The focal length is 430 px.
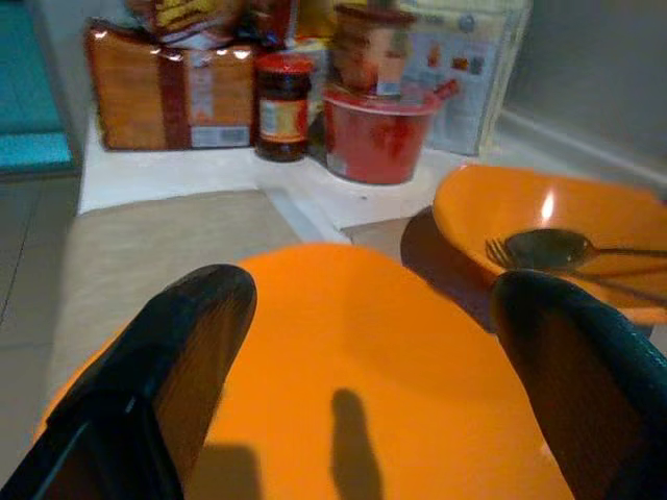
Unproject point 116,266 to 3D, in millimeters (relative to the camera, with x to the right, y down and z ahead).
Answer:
(-159, 13, 302)

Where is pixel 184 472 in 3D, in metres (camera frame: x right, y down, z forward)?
(-0.025, 0.037, 0.070)

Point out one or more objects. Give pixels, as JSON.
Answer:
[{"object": "bowl", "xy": [355, 355]}]

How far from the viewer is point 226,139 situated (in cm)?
50.2

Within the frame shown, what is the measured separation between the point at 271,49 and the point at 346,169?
0.16 metres

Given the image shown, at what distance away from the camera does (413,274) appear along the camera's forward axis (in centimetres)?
29.9

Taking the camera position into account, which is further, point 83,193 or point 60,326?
point 83,193

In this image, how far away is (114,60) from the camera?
42.2 centimetres

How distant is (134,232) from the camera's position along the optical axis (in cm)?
34.0

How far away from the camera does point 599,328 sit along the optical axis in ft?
0.23

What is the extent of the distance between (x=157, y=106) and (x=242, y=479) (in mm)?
403

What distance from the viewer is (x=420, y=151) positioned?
1.546 ft

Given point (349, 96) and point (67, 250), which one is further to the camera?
point (349, 96)

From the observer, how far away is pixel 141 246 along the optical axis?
32.4 centimetres

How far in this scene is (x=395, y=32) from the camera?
0.41 metres

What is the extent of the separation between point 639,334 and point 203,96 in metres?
0.48

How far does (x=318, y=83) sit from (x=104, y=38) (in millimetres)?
220

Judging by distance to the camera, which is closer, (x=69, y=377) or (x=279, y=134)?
(x=69, y=377)
